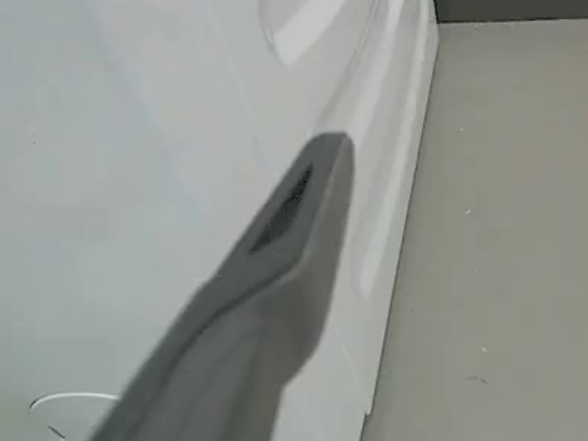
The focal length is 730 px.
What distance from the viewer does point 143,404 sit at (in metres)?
0.077

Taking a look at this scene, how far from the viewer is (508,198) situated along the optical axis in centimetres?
61.9

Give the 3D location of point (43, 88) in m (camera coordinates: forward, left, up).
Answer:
(0.251, 0.077, 0.043)

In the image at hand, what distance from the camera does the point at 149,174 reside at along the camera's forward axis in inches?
10.76

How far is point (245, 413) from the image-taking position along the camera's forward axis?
78mm

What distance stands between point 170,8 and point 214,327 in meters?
0.193

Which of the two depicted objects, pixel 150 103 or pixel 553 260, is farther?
pixel 553 260

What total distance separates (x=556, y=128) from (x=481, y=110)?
0.258ft

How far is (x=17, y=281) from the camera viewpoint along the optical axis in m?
0.352

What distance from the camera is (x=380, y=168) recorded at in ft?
1.750

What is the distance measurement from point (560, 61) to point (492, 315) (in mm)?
311

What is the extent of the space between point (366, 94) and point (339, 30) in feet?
0.214

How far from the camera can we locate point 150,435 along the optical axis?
7.4cm

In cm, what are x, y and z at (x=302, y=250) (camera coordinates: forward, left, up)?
(9.1, -0.1, -0.3)

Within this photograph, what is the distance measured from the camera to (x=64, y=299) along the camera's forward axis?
1.163 feet

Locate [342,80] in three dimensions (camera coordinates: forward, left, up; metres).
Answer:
(0.444, -0.028, 0.084)

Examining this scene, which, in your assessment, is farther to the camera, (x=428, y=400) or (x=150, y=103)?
(x=428, y=400)

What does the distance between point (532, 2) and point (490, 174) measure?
0.766 feet

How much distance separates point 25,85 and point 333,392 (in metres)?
0.251

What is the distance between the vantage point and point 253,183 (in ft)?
1.060
